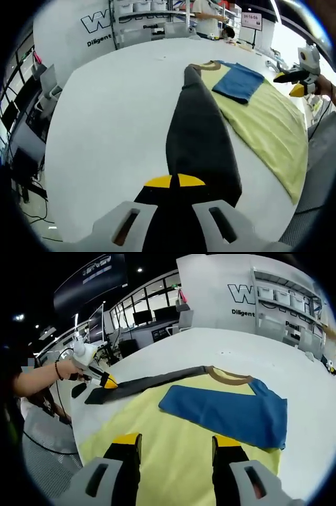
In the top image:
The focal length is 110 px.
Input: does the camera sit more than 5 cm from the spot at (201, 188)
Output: yes
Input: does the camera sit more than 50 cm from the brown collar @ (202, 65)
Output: no
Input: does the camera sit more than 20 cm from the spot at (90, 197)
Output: no
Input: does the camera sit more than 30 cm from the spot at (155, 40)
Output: yes
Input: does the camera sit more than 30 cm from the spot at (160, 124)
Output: no
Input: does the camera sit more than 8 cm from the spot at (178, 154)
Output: yes
